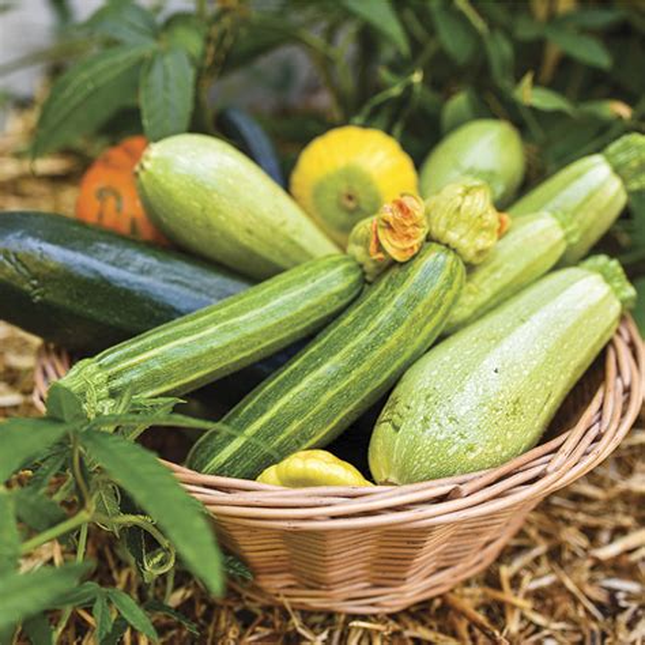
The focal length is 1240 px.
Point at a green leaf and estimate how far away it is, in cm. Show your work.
Pixel: (161, 502)
Edge pixels: (101, 433), (222, 589)
Apparent size = √((222 - 101)² + (589 - 433)²) = 197 px
Real size ≈ 8.7 cm
Distance = focal length × real size / apparent size = 1240 × 8.7 / 197 = 54.8 cm
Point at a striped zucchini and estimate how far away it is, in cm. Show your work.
Pixel: (218, 336)
Edge pixels: (76, 393), (362, 276)
Apparent size = √((362 - 76)² + (393 - 276)²) = 309 px
Real size ≈ 18.3 cm
Distance = focal length × real size / apparent size = 1240 × 18.3 / 309 = 73.4 cm
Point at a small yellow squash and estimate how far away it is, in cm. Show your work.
Pixel: (350, 177)
Edge pixels: (298, 203), (404, 153)
Apparent size = √((404 - 298)² + (203 - 153)²) = 117 px
Real size ≈ 8.2 cm
Distance = focal length × real size / apparent size = 1240 × 8.2 / 117 = 86.9 cm
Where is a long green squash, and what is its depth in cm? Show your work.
Pixel: (357, 347)
Edge pixels: (229, 475), (495, 211)
Apparent size = √((495 - 229)² + (475 - 211)²) = 375 px
Real size ≈ 22.2 cm
Distance = focal length × real size / apparent size = 1240 × 22.2 / 375 = 73.4 cm
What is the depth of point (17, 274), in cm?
76.8
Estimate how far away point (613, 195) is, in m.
0.832
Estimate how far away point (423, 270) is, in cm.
74.7
